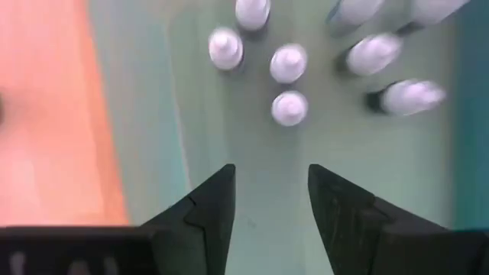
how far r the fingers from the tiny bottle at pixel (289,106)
0.039m
